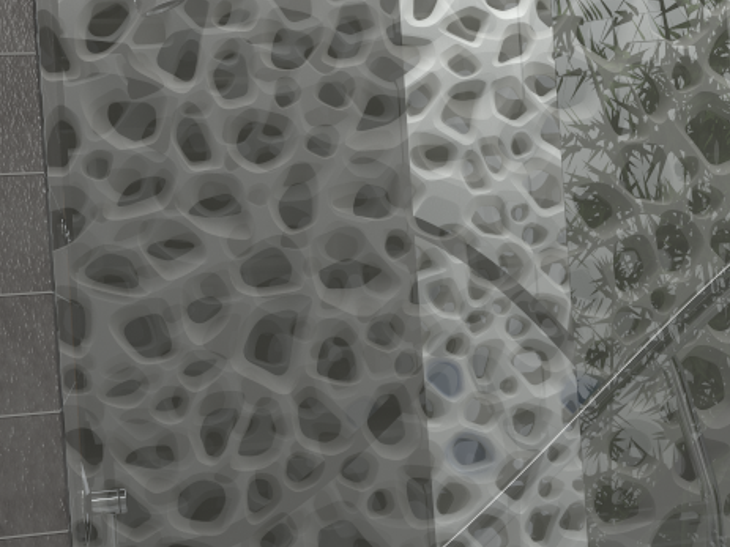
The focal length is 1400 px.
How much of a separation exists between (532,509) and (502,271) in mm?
293

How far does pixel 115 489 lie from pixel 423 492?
1.16 ft

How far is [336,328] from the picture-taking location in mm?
1657

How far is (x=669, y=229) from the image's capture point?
1.74m

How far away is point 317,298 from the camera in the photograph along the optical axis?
1654 millimetres

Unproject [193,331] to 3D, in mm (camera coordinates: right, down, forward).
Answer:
(-195, 67, 1628)

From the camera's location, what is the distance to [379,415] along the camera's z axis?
5.45ft

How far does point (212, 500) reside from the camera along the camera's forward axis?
163 cm

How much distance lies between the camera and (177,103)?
1634mm

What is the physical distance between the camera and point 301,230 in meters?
1.65

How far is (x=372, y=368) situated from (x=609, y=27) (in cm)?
52

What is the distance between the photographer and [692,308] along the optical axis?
174cm

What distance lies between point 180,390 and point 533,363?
422mm

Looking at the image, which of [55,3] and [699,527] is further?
[699,527]

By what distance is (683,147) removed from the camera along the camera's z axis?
1.74 meters

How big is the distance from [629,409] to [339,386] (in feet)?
1.20

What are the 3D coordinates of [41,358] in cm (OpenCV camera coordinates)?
(-36, 9, 160)

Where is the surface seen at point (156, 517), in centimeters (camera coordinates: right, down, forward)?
(-23, 28, 161)

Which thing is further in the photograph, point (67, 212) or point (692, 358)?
point (692, 358)

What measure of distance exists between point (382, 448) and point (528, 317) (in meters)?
0.24

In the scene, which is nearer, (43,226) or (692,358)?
(43,226)
